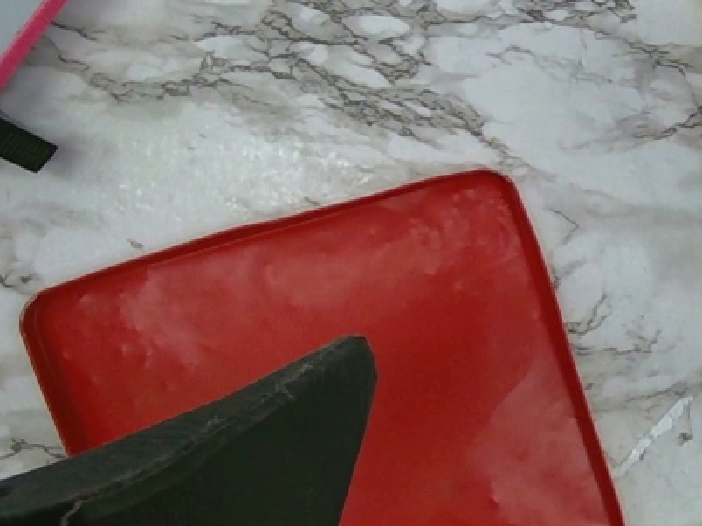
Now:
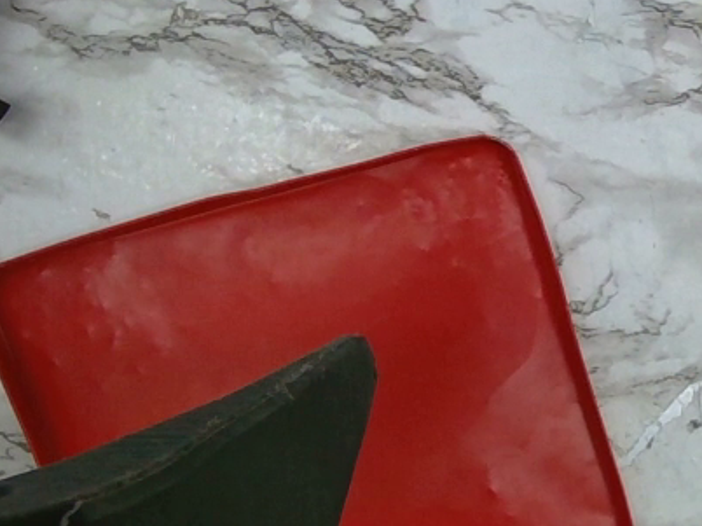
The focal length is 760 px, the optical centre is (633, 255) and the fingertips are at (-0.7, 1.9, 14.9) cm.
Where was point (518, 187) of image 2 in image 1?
[516, 216]
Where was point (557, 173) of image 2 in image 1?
[553, 203]
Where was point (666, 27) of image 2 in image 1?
[653, 66]
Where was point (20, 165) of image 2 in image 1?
[63, 200]
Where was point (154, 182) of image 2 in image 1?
[184, 215]
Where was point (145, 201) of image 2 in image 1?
[176, 232]
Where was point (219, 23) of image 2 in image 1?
[243, 70]
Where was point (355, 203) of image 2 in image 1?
[367, 232]
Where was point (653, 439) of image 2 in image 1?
[646, 451]
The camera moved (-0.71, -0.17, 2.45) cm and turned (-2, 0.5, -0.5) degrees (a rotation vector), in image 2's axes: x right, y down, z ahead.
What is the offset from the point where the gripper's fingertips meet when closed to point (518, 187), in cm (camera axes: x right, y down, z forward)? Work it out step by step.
Same point in image 1: (516, 216)
Lens distortion: small
Corrected for the turn = (516, 216) rotated by (2, -0.5, 0.5) degrees = (509, 188)
Shift in x = 509 - 518 = -9 px, too small to triangulate
Estimated depth ≈ 31.7 cm
Right of the camera = (x - centre x) × depth / focal length = (518 - 633) × 31.7 / 760 = -4.8 cm
Down from the camera = (y - centre y) × depth / focal length = (187 - 255) × 31.7 / 760 = -2.8 cm
Offset = (right, down, depth) - fingertips = (-4.8, -2.8, 31.7) - (-0.7, 1.9, 14.9) = (-4.1, -4.7, 16.8) cm
Would the fingertips close on that exact spot? no
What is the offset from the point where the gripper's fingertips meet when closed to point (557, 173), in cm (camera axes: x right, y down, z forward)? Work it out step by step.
Same point in image 1: (553, 203)
Lens distortion: small
Corrected for the turn = (553, 203) rotated by (2, -0.5, 0.5) degrees = (547, 175)
Shift in x = 547 - 557 = -10 px
Pixels from centre = 547 - 633 = -86 px
Depth = (focal length × move right - pixels from centre × move ahead) / shift = (760 × (-0.71) - (-86) × 2.45) / (-10) = (-539.6 - (-210.7)) / (-10) = -328.9 / (-10) = 32.9 cm
Right of the camera = (x - centre x) × depth / focal length = (557 - 633) × 32.9 / 760 = -3.3 cm
Down from the camera = (y - centre y) × depth / focal length = (173 - 255) × 32.9 / 760 = -3.5 cm
Offset = (right, down, depth) - fingertips = (-3.3, -3.5, 32.9) - (-0.7, 1.9, 14.9) = (-2.6, -5.4, 18.0) cm
Would the fingertips close on that exact spot? no
